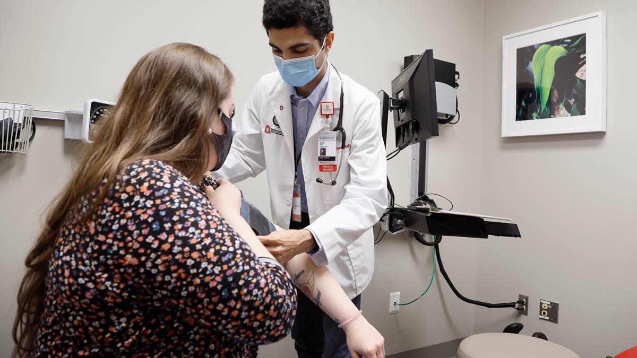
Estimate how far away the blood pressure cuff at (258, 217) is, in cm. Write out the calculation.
Edge pixels: (242, 194), (276, 230)
Physical span ≈ 11.7 cm
Apparent span = √((276 - 242)² + (230 - 194)²) = 50 px
Focal length ≈ 420 px
Depth = focal length · physical span / apparent span = 420 · 11.7 / 50 = 98.3 cm
